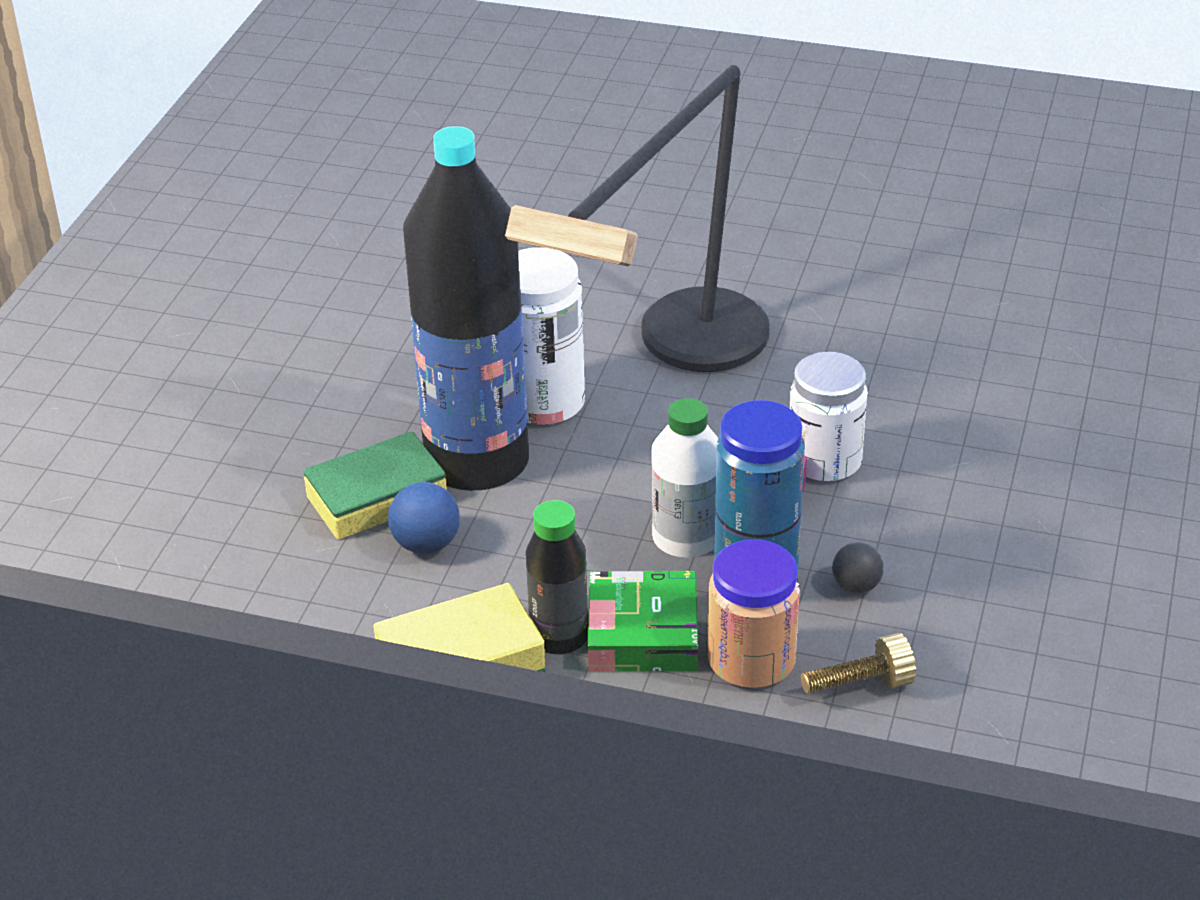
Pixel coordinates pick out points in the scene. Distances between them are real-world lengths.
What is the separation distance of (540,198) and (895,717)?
29.43 inches

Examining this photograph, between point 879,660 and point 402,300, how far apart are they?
0.630 meters

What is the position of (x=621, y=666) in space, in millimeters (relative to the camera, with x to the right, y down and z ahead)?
(16, 162, 1623)

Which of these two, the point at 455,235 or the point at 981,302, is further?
the point at 981,302

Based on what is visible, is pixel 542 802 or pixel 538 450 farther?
pixel 538 450

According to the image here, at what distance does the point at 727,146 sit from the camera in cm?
186.1

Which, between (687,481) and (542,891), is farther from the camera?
(687,481)

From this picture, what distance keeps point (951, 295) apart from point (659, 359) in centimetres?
28.3

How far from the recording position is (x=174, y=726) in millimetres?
1089

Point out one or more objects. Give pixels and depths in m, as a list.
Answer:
- jar [759, 476]: 1.598 m
- bottle [557, 579]: 1.593 m

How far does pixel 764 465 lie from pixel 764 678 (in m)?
0.157

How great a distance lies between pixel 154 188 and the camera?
84.72 inches

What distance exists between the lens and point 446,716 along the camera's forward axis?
102.5cm

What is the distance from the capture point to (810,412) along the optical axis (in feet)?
5.718

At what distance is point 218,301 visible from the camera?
200.3cm

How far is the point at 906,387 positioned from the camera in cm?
188.5

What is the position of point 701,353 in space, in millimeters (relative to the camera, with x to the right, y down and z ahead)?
(89, -84, 1898)

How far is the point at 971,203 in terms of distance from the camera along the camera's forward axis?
2.104m
